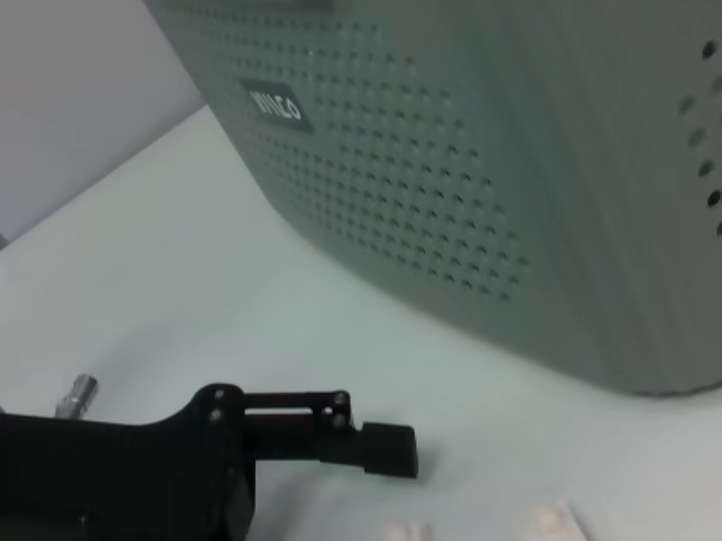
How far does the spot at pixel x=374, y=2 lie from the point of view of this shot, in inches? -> 12 in
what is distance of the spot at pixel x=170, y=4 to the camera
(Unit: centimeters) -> 45 cm
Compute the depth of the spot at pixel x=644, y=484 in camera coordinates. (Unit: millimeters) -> 327 mm
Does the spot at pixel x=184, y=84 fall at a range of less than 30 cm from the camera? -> No
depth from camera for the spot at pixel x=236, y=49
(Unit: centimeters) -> 42 cm
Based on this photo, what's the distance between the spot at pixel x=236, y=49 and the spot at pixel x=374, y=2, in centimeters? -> 13 cm
